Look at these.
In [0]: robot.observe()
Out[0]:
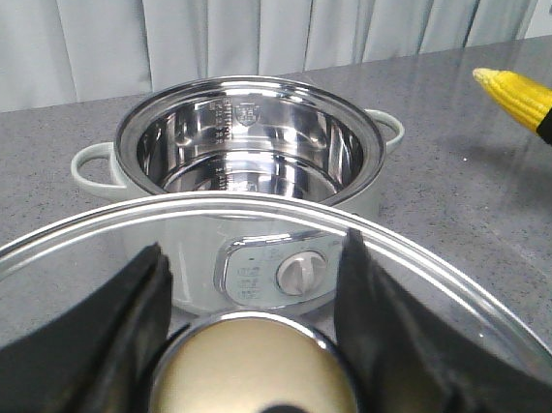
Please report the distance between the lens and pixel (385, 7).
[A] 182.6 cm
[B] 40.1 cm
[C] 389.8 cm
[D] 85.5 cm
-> [D] 85.5 cm
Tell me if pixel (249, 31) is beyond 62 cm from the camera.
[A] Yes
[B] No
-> [A] Yes
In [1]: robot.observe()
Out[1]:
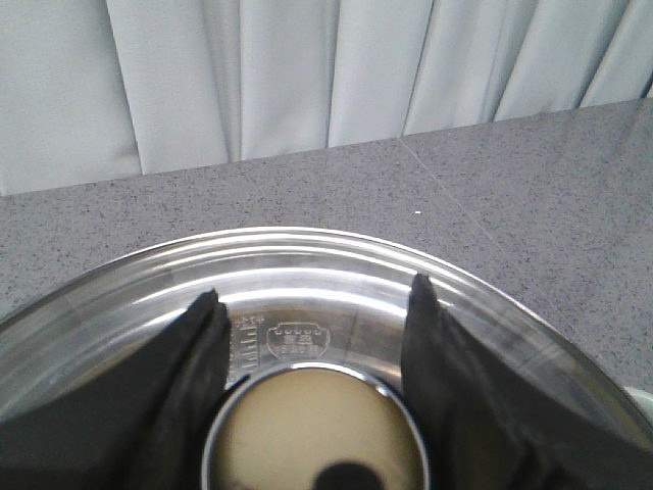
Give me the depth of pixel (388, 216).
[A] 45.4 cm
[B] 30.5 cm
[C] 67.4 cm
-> [A] 45.4 cm
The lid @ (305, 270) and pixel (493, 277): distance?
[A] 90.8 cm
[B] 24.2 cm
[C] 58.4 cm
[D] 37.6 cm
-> [B] 24.2 cm
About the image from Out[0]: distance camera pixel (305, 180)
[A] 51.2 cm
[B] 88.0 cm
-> [A] 51.2 cm
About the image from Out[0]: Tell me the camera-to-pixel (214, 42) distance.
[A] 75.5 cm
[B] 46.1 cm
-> [A] 75.5 cm
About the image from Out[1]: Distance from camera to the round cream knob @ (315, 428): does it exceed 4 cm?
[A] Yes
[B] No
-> [A] Yes
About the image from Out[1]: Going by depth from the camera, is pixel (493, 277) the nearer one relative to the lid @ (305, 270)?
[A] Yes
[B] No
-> [B] No
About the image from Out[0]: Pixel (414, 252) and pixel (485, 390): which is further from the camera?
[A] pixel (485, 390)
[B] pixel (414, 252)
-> [B] pixel (414, 252)
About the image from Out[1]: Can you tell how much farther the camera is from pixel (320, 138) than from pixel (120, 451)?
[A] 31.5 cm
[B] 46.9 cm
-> [B] 46.9 cm
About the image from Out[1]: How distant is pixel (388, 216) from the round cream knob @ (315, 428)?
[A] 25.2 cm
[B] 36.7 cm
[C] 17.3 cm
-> [B] 36.7 cm
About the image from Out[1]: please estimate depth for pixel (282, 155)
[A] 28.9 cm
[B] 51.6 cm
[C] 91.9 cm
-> [B] 51.6 cm
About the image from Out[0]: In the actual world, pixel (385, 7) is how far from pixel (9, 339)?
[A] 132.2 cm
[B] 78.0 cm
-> [B] 78.0 cm
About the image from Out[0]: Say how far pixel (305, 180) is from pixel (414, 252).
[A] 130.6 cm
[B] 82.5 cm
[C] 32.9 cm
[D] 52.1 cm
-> [C] 32.9 cm
